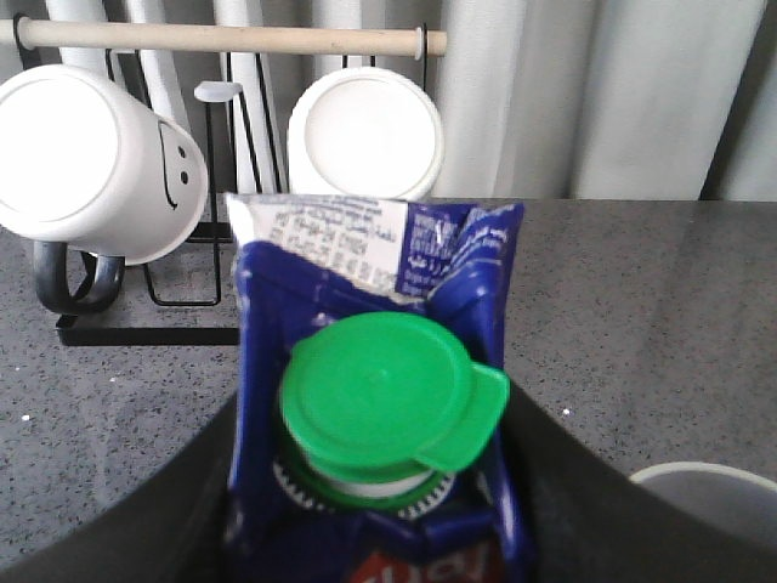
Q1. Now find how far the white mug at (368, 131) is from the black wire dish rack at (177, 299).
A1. 0.199m

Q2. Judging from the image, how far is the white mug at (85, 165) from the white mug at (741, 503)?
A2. 0.299m

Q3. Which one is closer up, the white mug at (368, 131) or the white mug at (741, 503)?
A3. the white mug at (741, 503)

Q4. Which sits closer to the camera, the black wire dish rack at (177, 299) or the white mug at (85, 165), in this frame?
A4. the white mug

